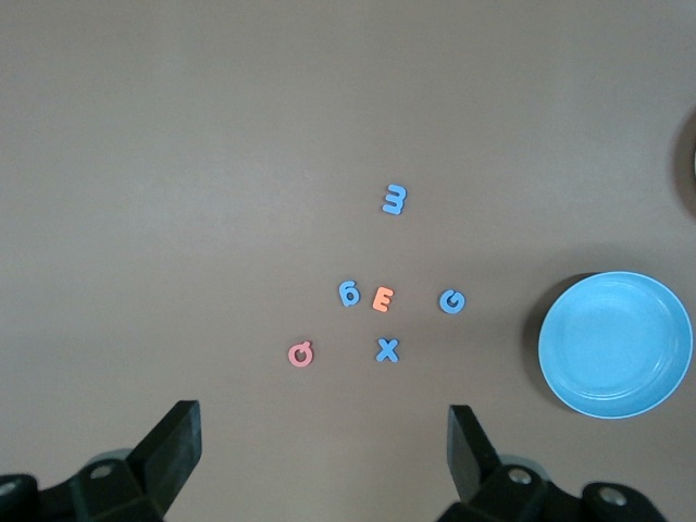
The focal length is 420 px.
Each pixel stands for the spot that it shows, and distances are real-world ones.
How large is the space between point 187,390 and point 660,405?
66.7 centimetres

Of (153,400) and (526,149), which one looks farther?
(153,400)

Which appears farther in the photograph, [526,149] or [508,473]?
[526,149]

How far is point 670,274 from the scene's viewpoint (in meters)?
0.56

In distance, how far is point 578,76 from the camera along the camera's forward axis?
0.55 meters

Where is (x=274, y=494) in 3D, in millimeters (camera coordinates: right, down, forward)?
(-113, 337, 618)

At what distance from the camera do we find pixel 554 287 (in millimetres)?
571

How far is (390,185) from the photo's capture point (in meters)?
0.56

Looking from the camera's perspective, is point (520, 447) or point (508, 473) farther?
point (520, 447)

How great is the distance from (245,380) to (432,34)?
53.7 centimetres

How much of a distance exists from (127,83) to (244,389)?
1.495 feet

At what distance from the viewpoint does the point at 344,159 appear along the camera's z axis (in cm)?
56.8

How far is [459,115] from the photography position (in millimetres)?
556

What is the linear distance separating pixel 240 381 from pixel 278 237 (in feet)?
0.70

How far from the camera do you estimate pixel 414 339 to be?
58.7 cm

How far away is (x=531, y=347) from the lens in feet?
1.90

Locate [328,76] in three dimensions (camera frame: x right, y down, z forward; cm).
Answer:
(-3.0, -25.2, 55.9)

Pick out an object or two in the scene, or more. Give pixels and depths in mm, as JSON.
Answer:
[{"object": "blue plate", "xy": [616, 344], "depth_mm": 566}]
